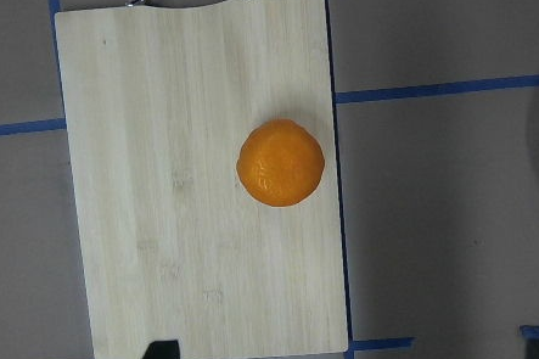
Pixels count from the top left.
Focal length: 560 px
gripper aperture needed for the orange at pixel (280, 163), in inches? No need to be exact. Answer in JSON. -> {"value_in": 3}
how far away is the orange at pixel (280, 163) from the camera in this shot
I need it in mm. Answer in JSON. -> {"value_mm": 445}
